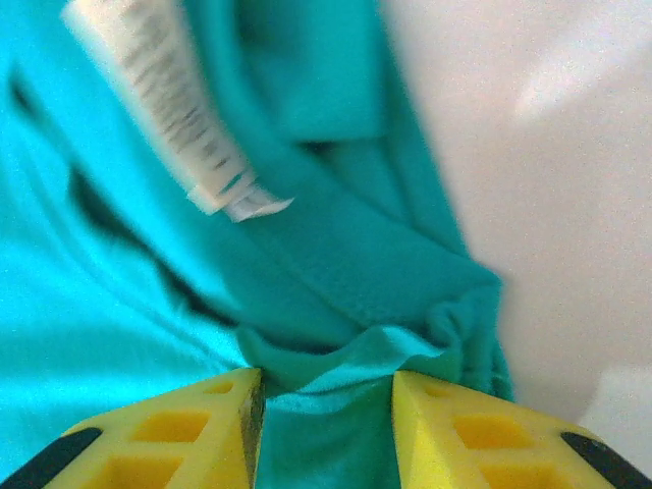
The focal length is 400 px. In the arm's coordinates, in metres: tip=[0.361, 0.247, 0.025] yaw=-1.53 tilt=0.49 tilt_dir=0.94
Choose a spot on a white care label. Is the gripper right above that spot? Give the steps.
White care label: at (163, 112)
Where the gripper would land: (334, 382)
Offset right in the image ≈ -0.036 m
Offset up in the image ≈ 0.063 m
Image right, in the arm's axes = (cos(yaw), sin(yaw)) = (cos(-1.53), sin(-1.53)) = (0.041, -0.999)
Image up, in the arm's axes = (-sin(yaw), cos(yaw)) = (0.999, 0.041)
Move = offset right × image right + offset up × image up = -0.036 × (0.041, -0.999) + 0.063 × (0.999, 0.041) = (0.061, 0.039) m
Goal = tip + move = (0.361, 0.247) + (0.061, 0.039) = (0.422, 0.286) m
Distance to move = √(0.061² + 0.039²) = 0.072 m
Lined up (within 0.02 m)? 0.072 ≥ 0.02, so no
